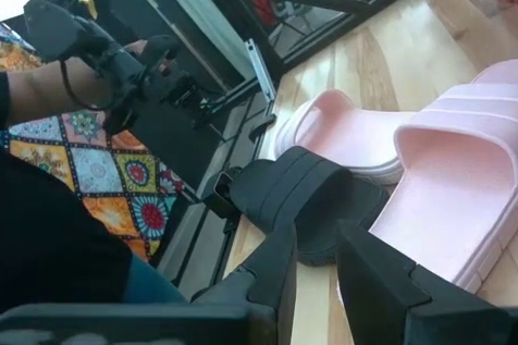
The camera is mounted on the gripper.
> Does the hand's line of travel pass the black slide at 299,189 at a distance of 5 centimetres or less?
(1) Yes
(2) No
2
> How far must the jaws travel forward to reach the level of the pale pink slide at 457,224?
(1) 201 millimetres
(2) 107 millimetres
2
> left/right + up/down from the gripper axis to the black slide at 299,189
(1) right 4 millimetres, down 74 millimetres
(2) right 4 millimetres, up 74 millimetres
1
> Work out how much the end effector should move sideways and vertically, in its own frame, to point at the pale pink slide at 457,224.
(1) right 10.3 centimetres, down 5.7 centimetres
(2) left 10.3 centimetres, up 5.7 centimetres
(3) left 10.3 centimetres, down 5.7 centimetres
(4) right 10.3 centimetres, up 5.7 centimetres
1
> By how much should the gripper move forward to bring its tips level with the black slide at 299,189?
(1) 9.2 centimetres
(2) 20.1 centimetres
2
